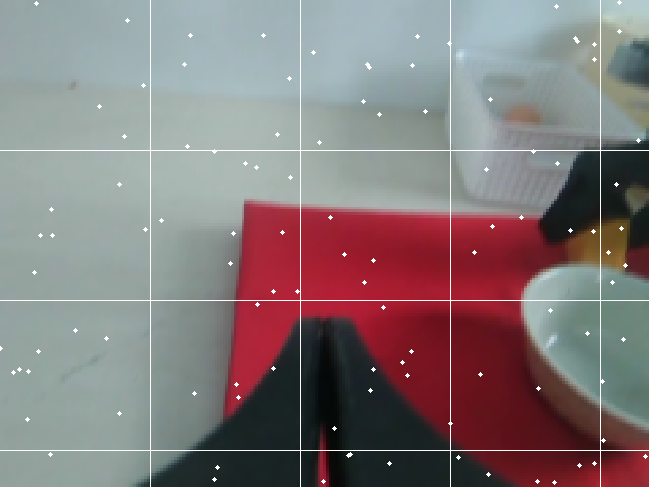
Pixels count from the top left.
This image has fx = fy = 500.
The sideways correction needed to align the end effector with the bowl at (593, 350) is 17.4 cm right.
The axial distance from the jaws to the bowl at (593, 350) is 17.6 cm.
